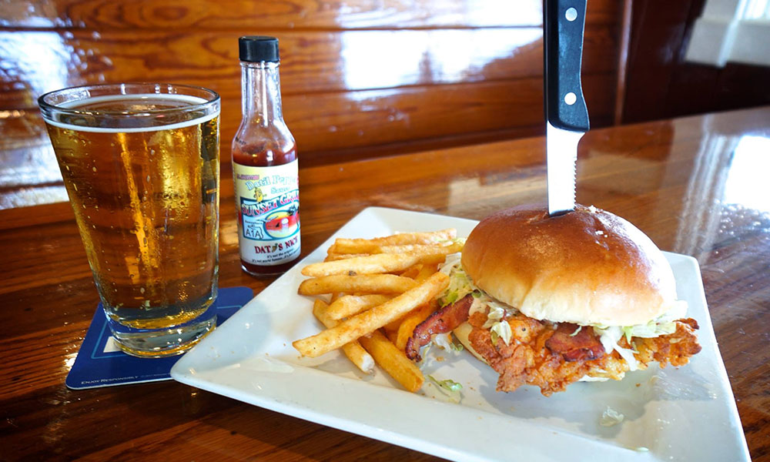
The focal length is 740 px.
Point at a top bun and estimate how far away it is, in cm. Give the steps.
Location: (570, 266)
Edge pixels: (465, 246), (674, 286)
Size in the image = √((674 - 465)² + (286 - 246)²) = 213 px
Real size ≈ 11.3 cm
Depth = focal length · real size / size in the image = 740 · 11.3 / 213 = 39.3 cm
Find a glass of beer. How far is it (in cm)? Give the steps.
Location: (145, 205)
Edge pixels: (122, 85), (172, 353)
Size in the image = √((172 - 122)² + (353 - 85)²) = 273 px
Real size ≈ 13.8 cm
Depth = focal length · real size / size in the image = 740 · 13.8 / 273 = 37.4 cm
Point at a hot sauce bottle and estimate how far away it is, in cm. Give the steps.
Location: (265, 165)
Edge pixels: (258, 36), (269, 274)
Size in the image = √((269 - 258)² + (274 - 36)²) = 238 px
Real size ≈ 15.3 cm
Depth = focal length · real size / size in the image = 740 · 15.3 / 238 = 47.6 cm
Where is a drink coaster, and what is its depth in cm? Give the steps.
Location: (129, 367)
Edge pixels: (65, 381), (252, 296)
Size in the image = √((252 - 65)² + (381 - 296)²) = 205 px
Real size ≈ 11.0 cm
Depth = focal length · real size / size in the image = 740 · 11.0 / 205 = 39.7 cm
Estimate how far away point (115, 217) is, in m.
0.362
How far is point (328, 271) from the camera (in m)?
0.456
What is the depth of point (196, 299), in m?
0.401
